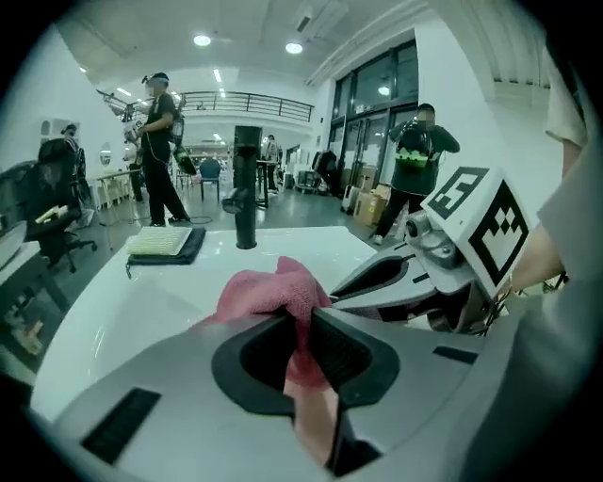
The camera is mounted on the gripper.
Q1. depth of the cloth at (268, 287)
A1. Approx. 4.0 in.

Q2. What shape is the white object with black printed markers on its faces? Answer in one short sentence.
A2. It is shaped like a cube.

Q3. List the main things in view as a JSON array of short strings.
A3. ["pink cloth", "gripper", "white table", "folded cloths", "black upright cylinder", "cube with black and white markers", "people", "chairs", "cardboard boxes", "ceiling lights", "railing"]

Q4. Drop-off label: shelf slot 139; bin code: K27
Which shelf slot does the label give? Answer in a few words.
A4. Shelf slot 139

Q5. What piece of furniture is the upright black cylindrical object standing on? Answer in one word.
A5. Table

